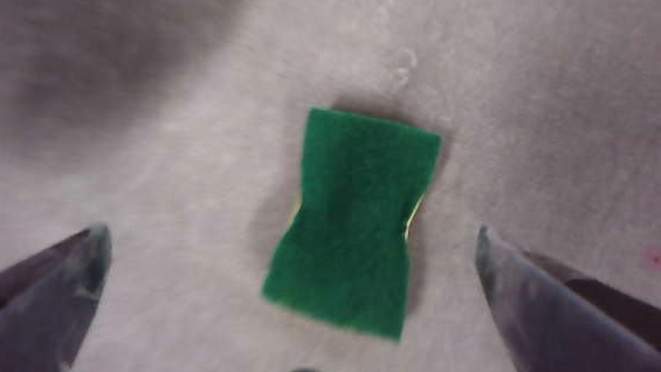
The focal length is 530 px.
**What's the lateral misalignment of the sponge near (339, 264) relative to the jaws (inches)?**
right 0.8

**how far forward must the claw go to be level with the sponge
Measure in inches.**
3.7

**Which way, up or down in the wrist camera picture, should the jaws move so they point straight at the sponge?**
down

